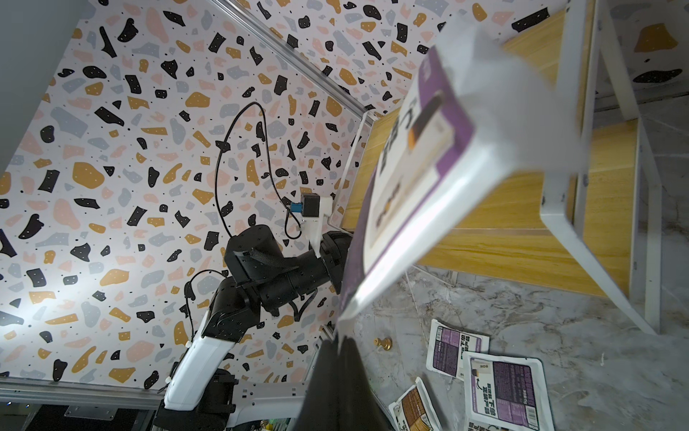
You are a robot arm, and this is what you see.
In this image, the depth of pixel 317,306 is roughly 90.0 cm.
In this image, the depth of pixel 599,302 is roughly 35.7 cm.
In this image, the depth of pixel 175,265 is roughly 70.0 cm.
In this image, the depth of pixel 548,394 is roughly 36.6 cm.
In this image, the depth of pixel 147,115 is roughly 64.0 cm.
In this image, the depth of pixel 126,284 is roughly 65.6 cm.
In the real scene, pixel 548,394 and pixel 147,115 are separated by 100.5 cm, point to point.
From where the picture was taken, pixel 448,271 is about 57.7 cm away.
